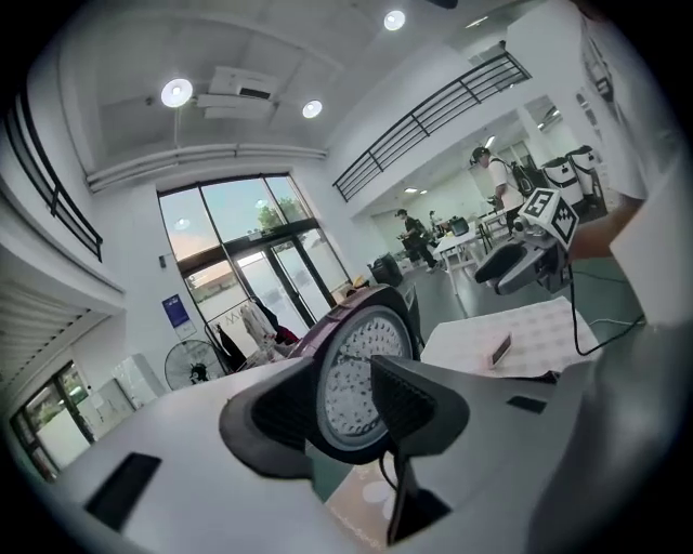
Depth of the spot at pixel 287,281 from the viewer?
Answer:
3.54 m.
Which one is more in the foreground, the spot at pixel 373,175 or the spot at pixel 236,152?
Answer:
The spot at pixel 236,152.
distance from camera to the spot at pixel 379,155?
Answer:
3.80 m.
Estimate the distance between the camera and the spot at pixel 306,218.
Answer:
4.48 m.
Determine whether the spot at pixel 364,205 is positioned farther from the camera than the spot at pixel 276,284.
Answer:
Yes.
